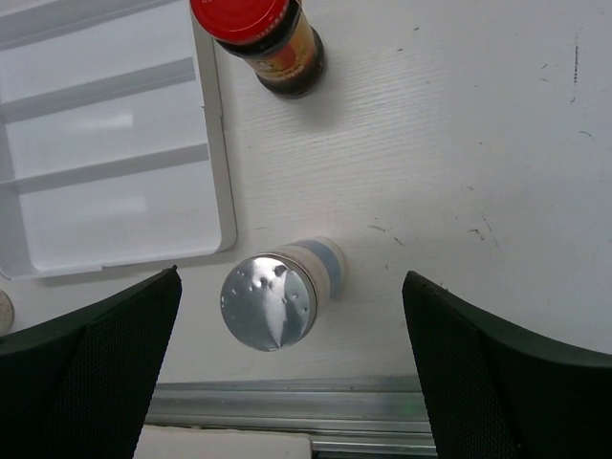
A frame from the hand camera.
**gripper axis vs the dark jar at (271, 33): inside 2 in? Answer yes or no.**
yes

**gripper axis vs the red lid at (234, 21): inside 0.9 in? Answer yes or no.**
no

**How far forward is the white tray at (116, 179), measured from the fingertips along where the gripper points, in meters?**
Roughly 0.219 m ahead of the tips.

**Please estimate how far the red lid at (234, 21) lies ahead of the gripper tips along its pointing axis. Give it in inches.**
About 6.5 in, forward only.

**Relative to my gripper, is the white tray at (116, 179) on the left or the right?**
Hmm, left.

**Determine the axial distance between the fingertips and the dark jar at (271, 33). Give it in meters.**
Looks like 0.164 m.

